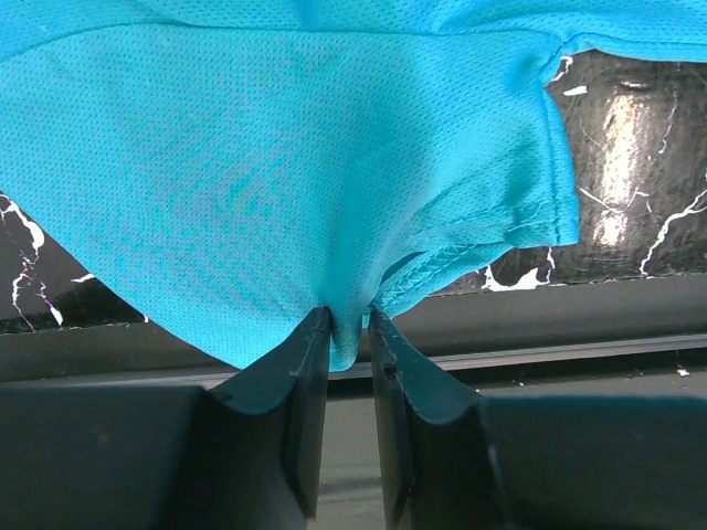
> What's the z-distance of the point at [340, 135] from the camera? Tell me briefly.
The camera is 4.6 inches from the point at [340, 135].
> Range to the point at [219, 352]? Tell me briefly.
It's 6.1 inches away.
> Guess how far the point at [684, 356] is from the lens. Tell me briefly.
It's about 6.5 inches away.
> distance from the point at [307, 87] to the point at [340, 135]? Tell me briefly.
About 0.6 inches.
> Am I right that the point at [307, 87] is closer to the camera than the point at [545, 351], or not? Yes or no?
yes
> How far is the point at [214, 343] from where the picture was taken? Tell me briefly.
6.0 inches, roughly.
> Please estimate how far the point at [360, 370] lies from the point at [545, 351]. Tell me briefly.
I'd say 2.9 inches.
